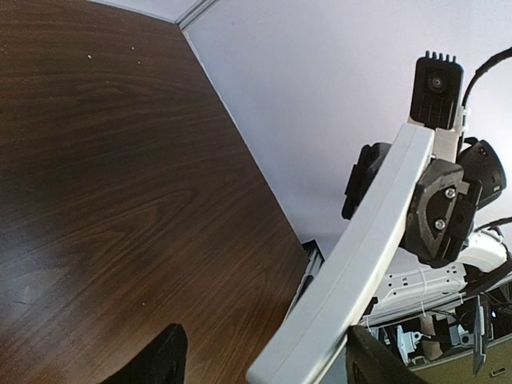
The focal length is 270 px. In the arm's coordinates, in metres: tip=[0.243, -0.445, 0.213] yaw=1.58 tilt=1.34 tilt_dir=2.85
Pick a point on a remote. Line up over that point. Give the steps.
Remote: at (360, 256)
Where the gripper would land: (265, 339)
Gap right in the picture ≈ 0.003 m
Gap up in the picture ≈ 0.024 m
Picture right, in the arm's axes = (cos(yaw), sin(yaw)) = (cos(1.58), sin(1.58)) = (-0.009, 1.000)
Picture up, in the arm's axes = (-sin(yaw), cos(yaw)) = (-1.000, -0.009)
Move = gap right × picture right + gap up × picture up = 0.003 × (-0.009, 1.000) + 0.024 × (-1.000, -0.009) = (-0.024, 0.003) m
Goal = tip + move = (0.243, -0.445) + (-0.024, 0.003) = (0.219, -0.442) m
Length of the move = √((-0.024)² + 0.003²) = 0.024 m
Lined up before moving (within 0.02 m)? 0.024 ≥ 0.02, so no
